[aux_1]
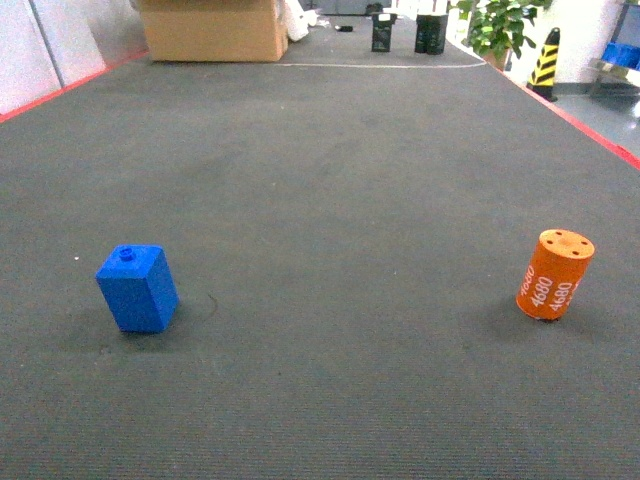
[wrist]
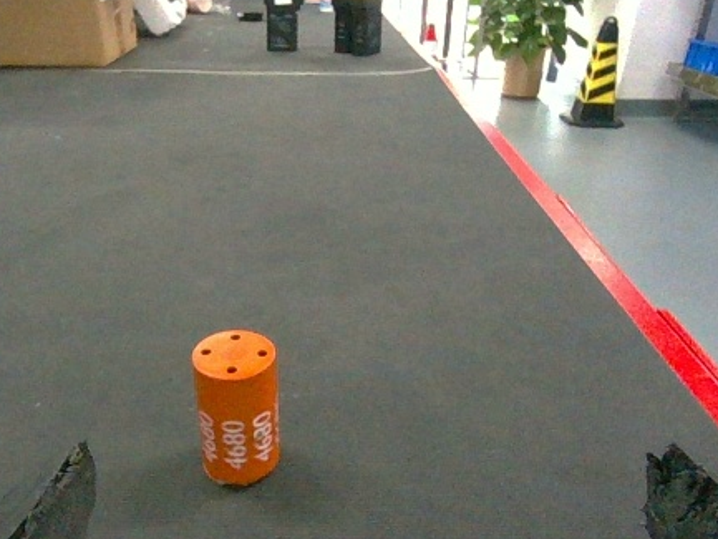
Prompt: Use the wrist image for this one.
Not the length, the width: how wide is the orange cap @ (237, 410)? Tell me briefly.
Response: Probably around 4.4 centimeters.

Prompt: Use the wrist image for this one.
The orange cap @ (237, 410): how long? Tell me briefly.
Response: Around 8.8 centimeters, longest side.

